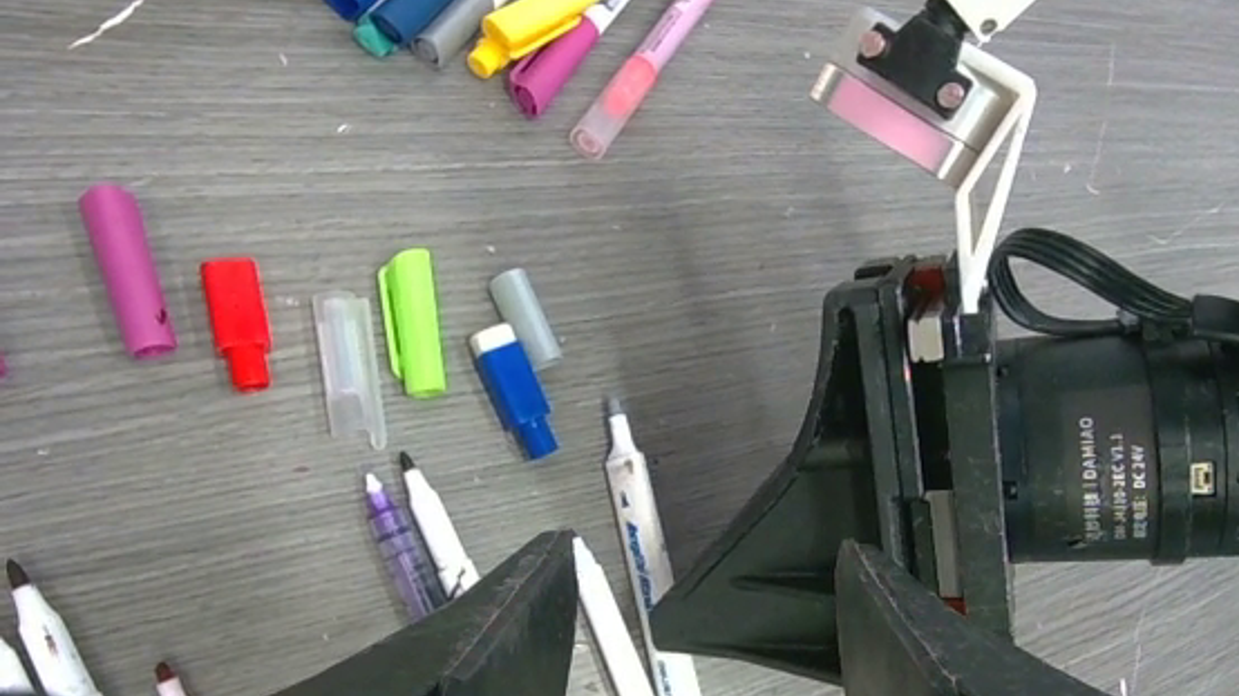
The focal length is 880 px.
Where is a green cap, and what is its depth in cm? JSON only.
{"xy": [405, 280], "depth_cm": 24.8}
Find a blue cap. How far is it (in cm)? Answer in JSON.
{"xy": [504, 365], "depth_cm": 25.6}
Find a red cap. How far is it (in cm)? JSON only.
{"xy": [231, 280], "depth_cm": 22.5}
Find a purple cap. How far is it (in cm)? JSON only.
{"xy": [112, 213], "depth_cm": 21.4}
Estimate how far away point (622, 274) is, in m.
0.29
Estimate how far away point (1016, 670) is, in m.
0.09
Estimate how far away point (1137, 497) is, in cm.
19.0
